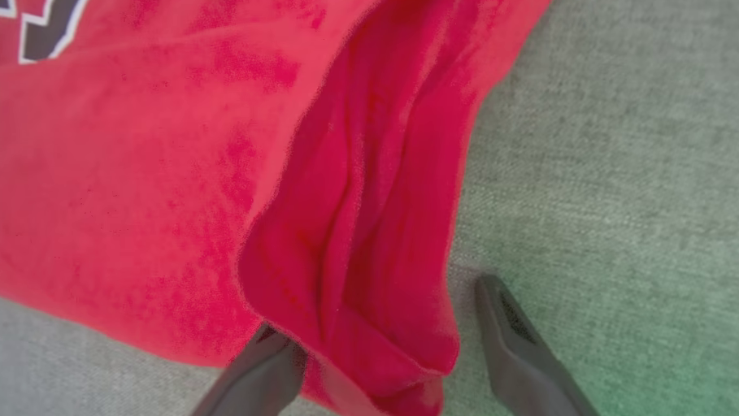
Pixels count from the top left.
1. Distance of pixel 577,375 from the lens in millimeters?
~85 mm
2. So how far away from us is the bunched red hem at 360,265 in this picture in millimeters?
~93 mm
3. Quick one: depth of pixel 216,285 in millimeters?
~107 mm
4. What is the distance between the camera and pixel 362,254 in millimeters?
~93 mm
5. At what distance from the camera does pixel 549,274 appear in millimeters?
~88 mm
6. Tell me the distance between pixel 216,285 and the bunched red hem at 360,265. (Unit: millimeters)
~41 mm
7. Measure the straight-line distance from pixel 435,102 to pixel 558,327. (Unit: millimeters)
~57 mm
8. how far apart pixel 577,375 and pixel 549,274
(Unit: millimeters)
~23 mm
